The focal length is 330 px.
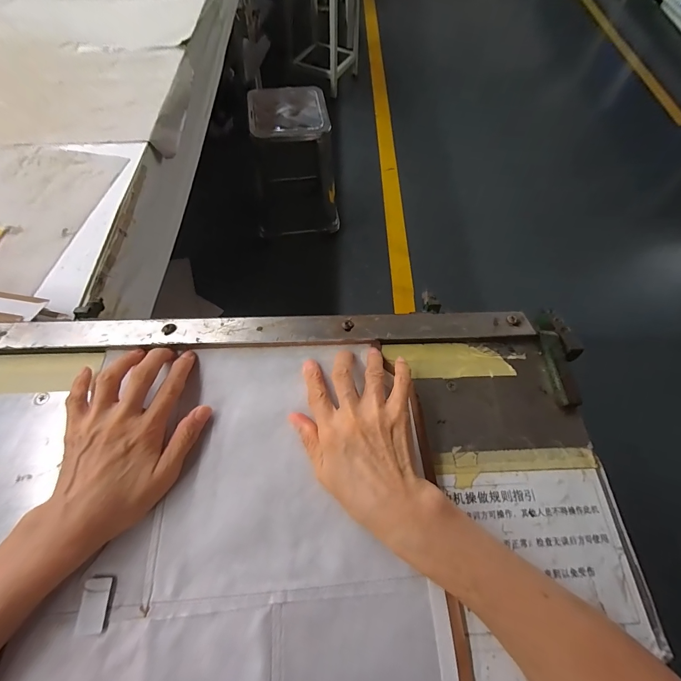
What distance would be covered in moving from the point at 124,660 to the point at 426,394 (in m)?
0.306

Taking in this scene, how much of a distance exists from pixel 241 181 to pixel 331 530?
1.542 m

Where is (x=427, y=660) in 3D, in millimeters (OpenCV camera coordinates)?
(62, 227, 237)

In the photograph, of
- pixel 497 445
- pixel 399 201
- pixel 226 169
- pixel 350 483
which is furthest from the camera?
pixel 399 201

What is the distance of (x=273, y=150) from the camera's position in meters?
1.442

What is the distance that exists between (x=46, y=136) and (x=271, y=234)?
94.1cm

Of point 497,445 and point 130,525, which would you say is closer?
point 130,525

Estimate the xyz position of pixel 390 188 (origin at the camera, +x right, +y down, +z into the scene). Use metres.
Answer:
(0.269, -0.813, 1.786)

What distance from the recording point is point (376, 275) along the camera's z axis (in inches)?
57.85

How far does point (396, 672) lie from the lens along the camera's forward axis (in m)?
0.235

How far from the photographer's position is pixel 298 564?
261mm

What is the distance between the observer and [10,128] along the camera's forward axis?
2.207 feet

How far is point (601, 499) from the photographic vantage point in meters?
0.292

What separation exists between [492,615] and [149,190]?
0.813 metres

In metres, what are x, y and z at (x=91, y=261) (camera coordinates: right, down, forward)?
(-0.390, -0.124, 0.523)

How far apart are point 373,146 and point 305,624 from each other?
2.186 meters

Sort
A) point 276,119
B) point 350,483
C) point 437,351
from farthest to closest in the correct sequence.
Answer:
point 276,119, point 437,351, point 350,483

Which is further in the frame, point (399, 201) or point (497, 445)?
point (399, 201)

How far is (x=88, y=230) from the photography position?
561 millimetres

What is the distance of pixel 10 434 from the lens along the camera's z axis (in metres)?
0.301

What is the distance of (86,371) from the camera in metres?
0.312

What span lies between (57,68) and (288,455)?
1.085m

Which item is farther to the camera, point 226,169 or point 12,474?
point 226,169
